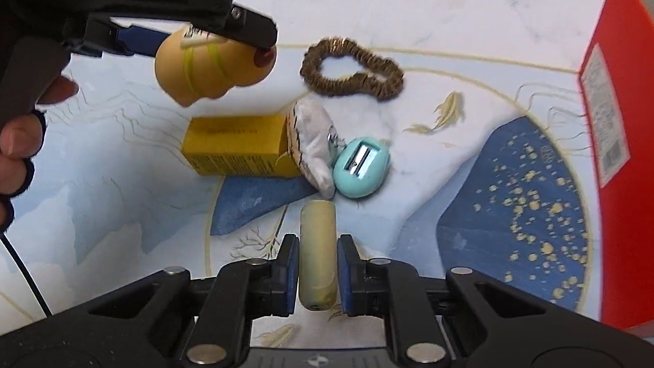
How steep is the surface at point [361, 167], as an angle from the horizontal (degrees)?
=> 9 deg
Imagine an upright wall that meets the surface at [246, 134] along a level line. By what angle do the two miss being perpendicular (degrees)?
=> 3 deg
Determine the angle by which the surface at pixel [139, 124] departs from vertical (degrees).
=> 90 deg
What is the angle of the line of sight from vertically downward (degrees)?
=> 29 deg
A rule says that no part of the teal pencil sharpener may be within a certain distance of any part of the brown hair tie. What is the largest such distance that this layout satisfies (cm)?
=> 4.8 cm
